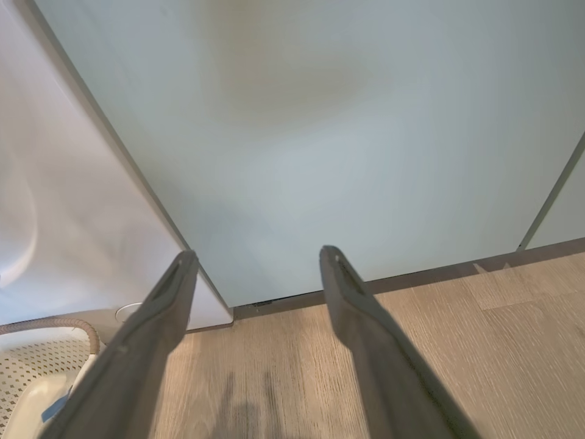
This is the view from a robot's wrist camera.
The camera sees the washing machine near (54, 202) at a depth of 258 millimetres.
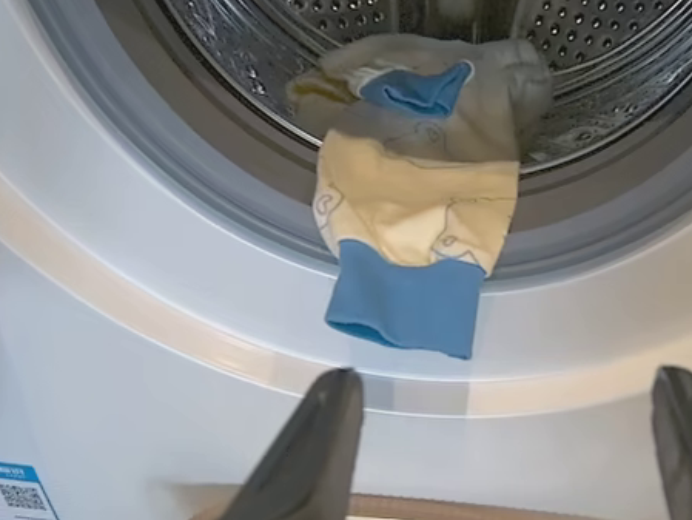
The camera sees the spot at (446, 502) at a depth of 467 millimetres.
